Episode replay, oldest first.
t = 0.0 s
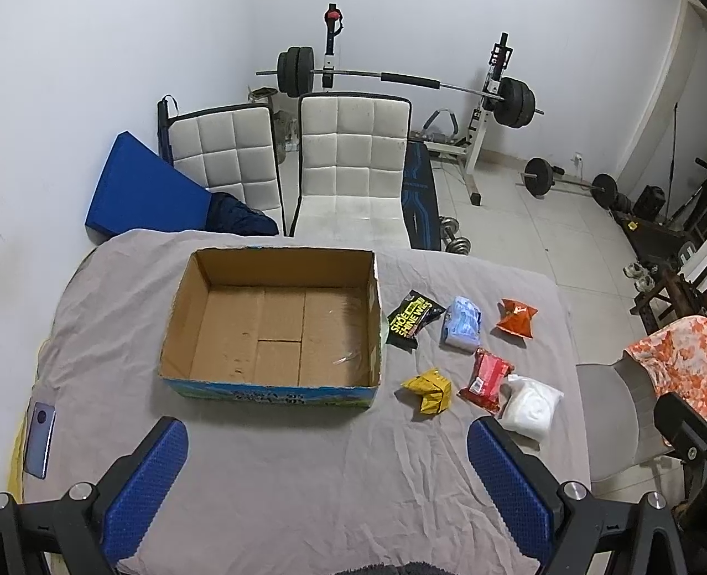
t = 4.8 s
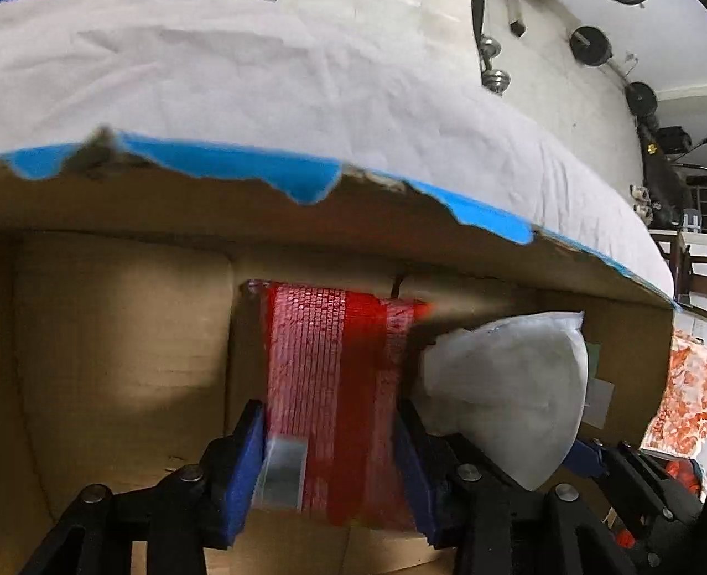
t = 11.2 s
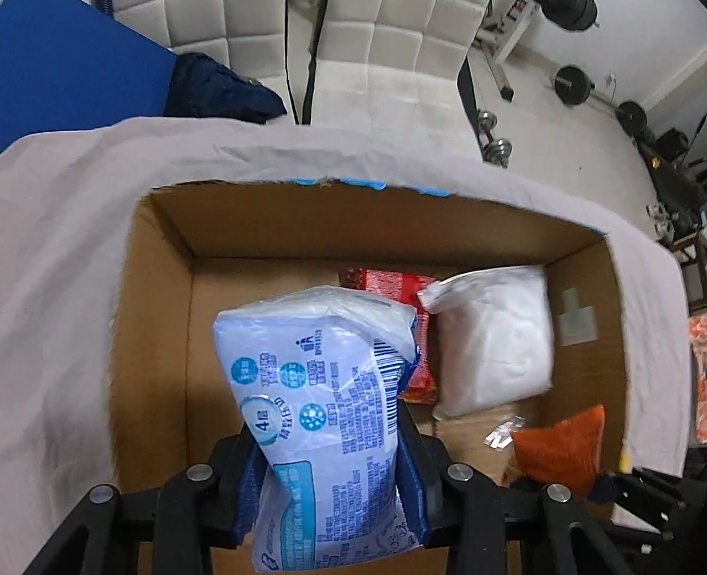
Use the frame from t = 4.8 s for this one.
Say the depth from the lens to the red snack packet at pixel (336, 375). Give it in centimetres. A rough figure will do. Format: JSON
{"value_cm": 13}
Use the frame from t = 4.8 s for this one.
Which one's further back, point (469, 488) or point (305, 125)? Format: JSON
{"value": "point (305, 125)"}
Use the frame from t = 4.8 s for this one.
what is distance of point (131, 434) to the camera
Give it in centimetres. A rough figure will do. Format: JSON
{"value_cm": 13}
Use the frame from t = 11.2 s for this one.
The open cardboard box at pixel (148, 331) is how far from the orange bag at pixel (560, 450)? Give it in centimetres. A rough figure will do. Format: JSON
{"value_cm": 25}
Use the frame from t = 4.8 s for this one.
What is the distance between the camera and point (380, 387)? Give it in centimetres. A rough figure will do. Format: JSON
{"value_cm": 13}
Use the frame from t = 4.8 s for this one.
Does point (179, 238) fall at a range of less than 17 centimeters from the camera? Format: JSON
{"value": true}
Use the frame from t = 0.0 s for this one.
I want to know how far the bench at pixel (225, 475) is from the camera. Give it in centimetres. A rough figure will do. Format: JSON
{"value_cm": 44}
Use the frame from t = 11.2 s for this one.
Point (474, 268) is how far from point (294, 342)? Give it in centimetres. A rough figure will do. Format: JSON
{"value_cm": 25}
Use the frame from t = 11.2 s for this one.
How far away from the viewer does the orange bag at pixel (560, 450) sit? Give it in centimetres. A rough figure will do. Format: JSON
{"value_cm": 16}
